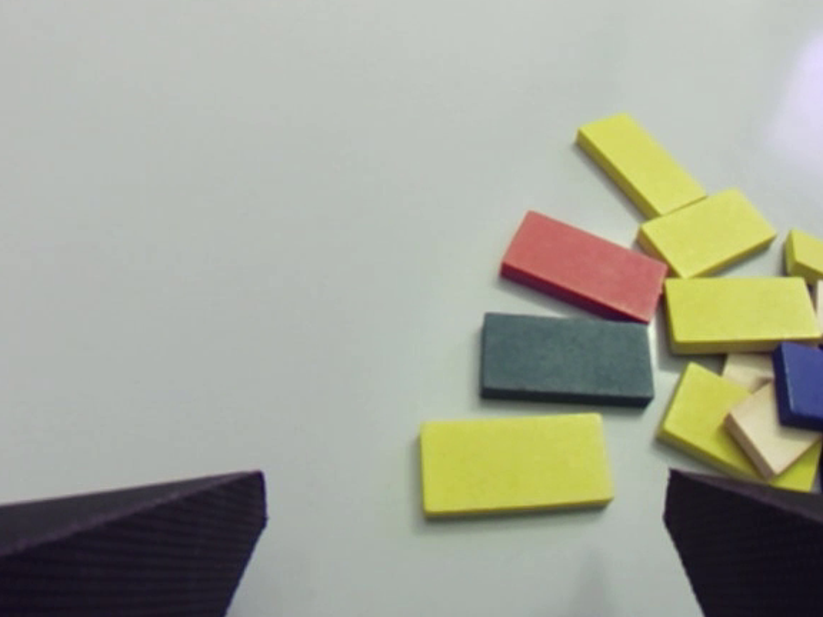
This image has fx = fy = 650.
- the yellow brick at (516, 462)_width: 2.2 cm
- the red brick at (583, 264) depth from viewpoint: 16.9 cm
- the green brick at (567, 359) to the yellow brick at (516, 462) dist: 2.9 cm
